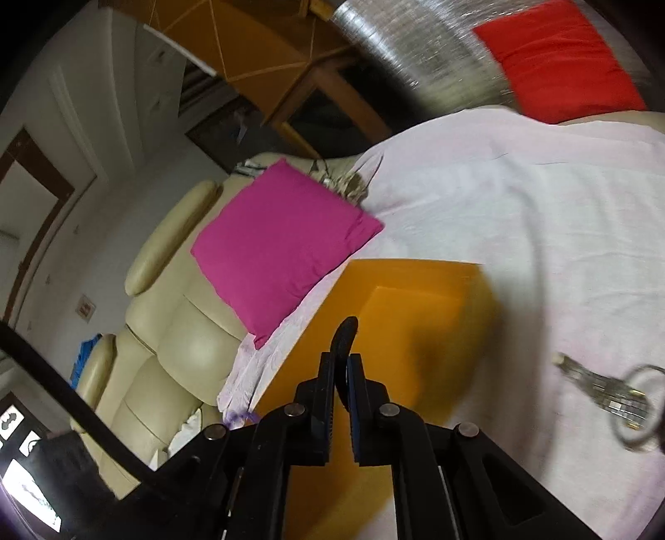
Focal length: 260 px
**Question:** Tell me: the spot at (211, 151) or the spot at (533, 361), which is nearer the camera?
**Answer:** The spot at (533, 361)

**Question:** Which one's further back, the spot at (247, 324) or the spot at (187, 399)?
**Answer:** The spot at (187, 399)

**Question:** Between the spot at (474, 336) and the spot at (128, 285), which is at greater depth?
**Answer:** The spot at (128, 285)

